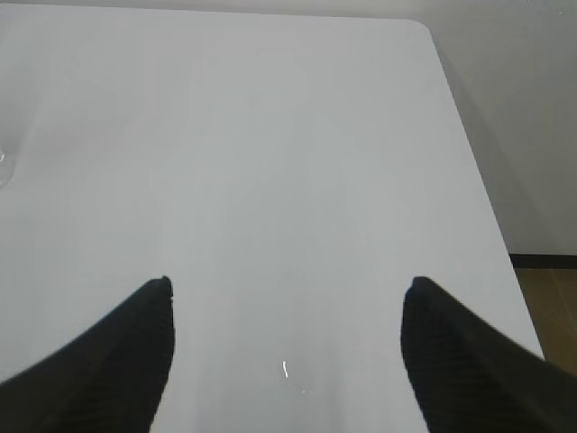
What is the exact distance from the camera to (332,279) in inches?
14.51

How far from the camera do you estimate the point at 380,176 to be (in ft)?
1.443

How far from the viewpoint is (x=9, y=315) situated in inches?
13.28

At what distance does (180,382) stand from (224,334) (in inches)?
1.76

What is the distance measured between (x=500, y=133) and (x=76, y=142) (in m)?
0.665

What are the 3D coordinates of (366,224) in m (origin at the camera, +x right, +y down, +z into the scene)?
(0.069, 0.022, 0.404)

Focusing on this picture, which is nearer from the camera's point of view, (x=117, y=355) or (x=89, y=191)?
(x=117, y=355)

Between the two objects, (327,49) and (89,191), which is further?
(327,49)

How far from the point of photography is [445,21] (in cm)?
62.0

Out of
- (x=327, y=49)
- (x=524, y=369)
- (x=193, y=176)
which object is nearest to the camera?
(x=524, y=369)

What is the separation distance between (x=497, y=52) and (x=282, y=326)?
53.6cm

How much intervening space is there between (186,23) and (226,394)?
18.47 inches

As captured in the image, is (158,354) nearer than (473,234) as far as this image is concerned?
Yes

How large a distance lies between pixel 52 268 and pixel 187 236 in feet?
0.358

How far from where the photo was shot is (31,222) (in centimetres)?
39.0

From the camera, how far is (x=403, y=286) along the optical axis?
0.368m

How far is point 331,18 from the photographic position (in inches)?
23.97

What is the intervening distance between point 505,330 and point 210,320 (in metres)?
0.231

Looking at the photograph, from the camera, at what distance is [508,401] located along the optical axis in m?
0.070

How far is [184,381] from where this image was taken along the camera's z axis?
314mm

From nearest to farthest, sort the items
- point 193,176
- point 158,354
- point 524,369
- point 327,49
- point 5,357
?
point 524,369, point 158,354, point 5,357, point 193,176, point 327,49

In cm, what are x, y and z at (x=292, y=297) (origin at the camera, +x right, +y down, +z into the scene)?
(0.2, 7.8, 35.7)

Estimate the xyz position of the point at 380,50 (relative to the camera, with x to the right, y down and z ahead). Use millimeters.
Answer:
(116, -193, 570)
